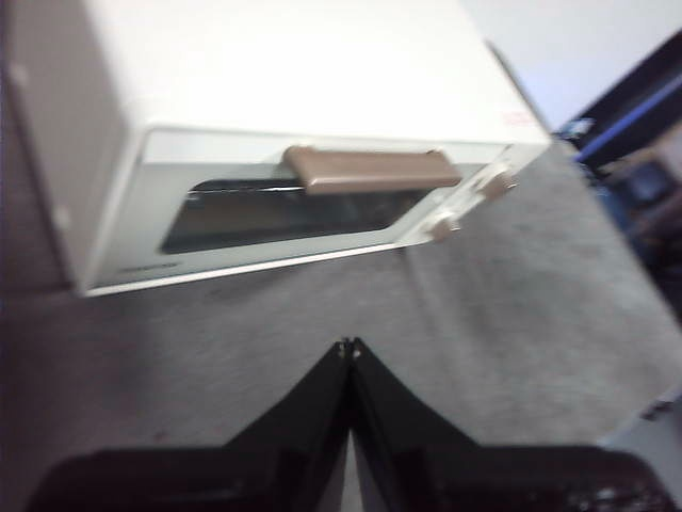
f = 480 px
Q1. what is distance of the brown handle @ column 370, row 170 to the camera
A1. 27.7 cm

Q2. How far does the spot at pixel column 32, row 46 lie from the point of view of this shot?
A2. 30.1 cm

Q3. Is the spot at pixel column 291, row 480 or the spot at pixel column 197, row 352 the nearer one?
A3. the spot at pixel column 291, row 480

